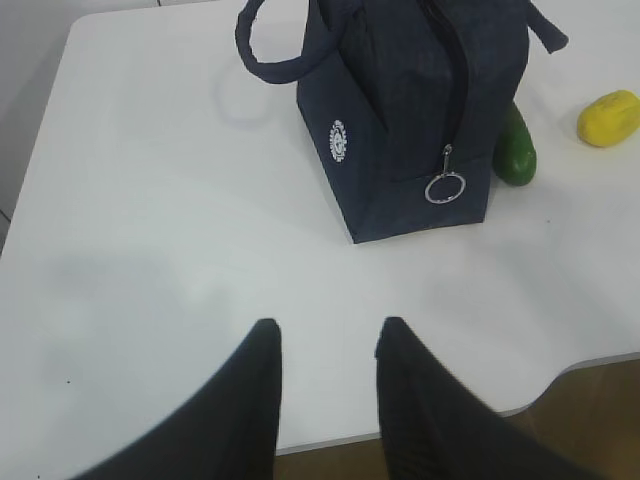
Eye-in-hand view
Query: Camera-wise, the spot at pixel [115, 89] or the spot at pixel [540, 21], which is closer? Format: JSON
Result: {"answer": "spot at pixel [540, 21]"}
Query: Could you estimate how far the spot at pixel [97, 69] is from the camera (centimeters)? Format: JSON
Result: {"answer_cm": 62.8}
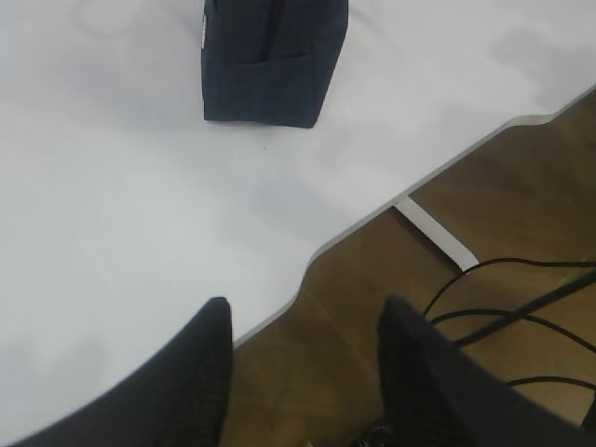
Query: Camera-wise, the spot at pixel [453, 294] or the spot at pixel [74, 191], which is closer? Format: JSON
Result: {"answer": "spot at pixel [74, 191]"}
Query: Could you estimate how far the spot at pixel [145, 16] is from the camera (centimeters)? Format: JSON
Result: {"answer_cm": 61.5}
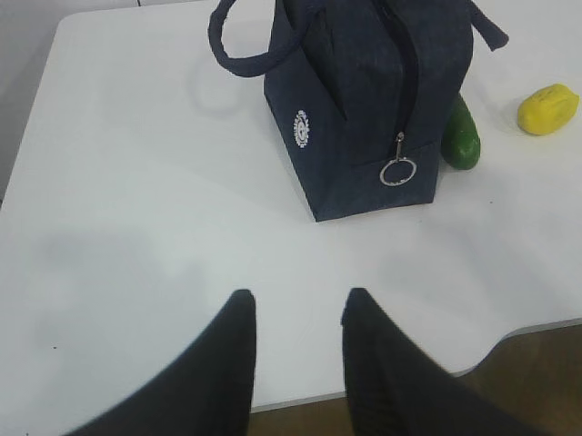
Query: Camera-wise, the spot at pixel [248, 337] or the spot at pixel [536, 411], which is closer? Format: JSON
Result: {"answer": "spot at pixel [248, 337]"}
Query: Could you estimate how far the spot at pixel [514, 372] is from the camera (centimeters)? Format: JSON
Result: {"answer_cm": 36.8}
